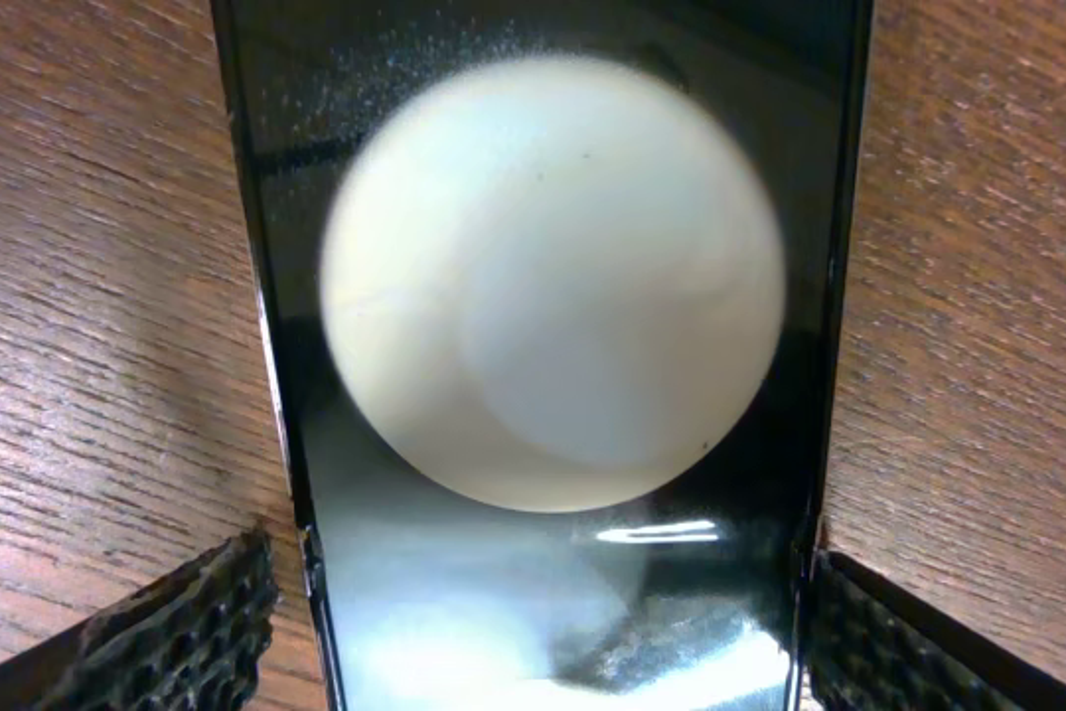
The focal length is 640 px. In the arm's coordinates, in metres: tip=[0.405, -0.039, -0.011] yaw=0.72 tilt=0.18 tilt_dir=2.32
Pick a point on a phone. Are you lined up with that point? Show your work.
Phone: at (618, 605)
Where the gripper would land: (543, 562)
Offset right in the picture ≈ 0.012 m
Offset up in the picture ≈ -0.008 m
Picture right, in the arm's axes = (cos(yaw), sin(yaw)) = (cos(0.72), sin(0.72)) = (0.752, 0.659)
Picture up, in the arm's axes = (-sin(yaw), cos(yaw)) = (-0.659, 0.752)
Move = offset right × picture right + offset up × picture up = 0.012 × (0.752, 0.659) + (-0.008) × (-0.659, 0.752) = (0.014, 0.002) m
Goal = tip + move = (0.405, -0.039) + (0.014, 0.002) = (0.419, -0.037) m
Distance to move = √(0.014² + 0.002²) = 0.014 m
Lined up (within 0.02 m)? 0.014 < 0.02, so yes
